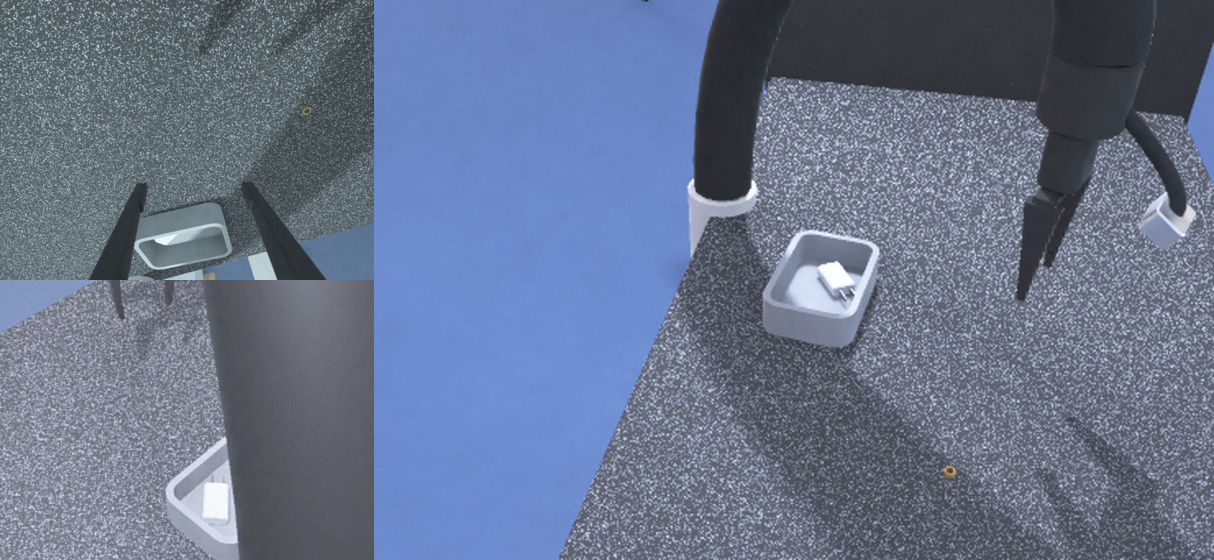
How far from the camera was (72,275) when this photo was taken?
1.353ft

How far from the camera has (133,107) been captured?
0.720ft

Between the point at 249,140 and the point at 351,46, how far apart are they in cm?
14.6

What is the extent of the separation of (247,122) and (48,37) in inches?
9.28

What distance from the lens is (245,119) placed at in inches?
9.24

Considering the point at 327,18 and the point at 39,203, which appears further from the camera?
the point at 39,203

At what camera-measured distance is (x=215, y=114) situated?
0.23 metres

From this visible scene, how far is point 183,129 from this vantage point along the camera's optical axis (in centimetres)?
23.7

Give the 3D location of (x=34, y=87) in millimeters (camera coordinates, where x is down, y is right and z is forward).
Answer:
(-58, -169, 203)

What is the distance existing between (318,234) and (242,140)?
0.30 meters

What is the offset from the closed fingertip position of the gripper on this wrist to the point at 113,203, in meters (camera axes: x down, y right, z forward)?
(0.075, -0.126, 0.183)

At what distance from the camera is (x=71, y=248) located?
0.36 meters

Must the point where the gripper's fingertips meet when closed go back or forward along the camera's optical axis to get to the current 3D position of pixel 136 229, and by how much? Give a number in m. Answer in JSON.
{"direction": "back", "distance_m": 0.026}

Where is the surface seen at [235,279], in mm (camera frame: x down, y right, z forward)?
(1732, 596, 2266)

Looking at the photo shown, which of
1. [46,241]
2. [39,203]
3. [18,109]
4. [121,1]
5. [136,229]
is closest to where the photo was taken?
[136,229]

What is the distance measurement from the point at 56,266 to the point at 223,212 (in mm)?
376

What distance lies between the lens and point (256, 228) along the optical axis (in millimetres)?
354

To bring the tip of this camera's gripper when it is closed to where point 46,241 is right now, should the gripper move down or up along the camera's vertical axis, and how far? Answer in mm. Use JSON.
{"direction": "down", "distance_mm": 162}

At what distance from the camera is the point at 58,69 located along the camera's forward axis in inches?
7.65

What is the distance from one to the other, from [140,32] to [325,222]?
447mm

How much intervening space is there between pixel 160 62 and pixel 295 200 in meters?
0.31

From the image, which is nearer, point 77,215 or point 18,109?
point 18,109

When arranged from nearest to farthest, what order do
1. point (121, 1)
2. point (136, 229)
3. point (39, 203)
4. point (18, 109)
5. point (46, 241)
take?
point (136, 229) → point (121, 1) → point (18, 109) → point (39, 203) → point (46, 241)

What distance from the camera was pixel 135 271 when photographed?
41.8cm

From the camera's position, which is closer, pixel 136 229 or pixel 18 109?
pixel 136 229

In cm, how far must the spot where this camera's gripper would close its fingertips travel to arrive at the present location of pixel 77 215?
29.0

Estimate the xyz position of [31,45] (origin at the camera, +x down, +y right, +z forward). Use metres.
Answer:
(-0.094, -0.154, 0.182)
